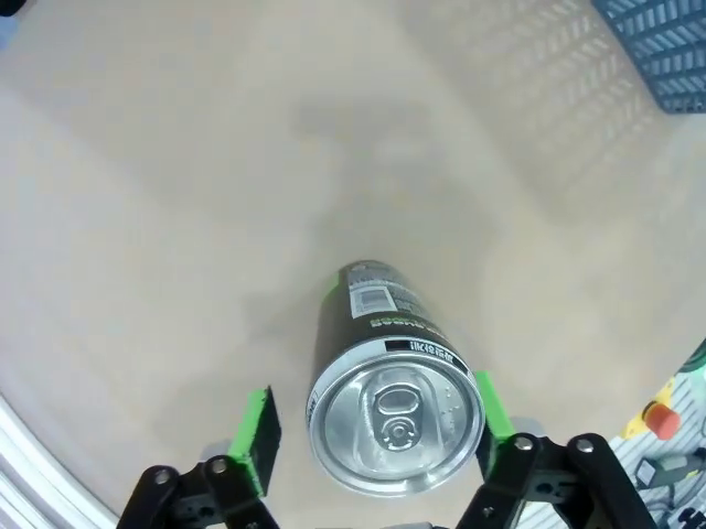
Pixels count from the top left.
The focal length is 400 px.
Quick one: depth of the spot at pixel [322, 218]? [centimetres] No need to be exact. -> 23
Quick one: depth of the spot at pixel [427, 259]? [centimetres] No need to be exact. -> 24
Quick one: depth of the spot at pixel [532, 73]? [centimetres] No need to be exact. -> 22
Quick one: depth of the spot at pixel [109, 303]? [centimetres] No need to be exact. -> 23
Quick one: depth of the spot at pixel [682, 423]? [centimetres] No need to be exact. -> 47
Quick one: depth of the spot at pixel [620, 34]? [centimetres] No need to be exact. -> 21
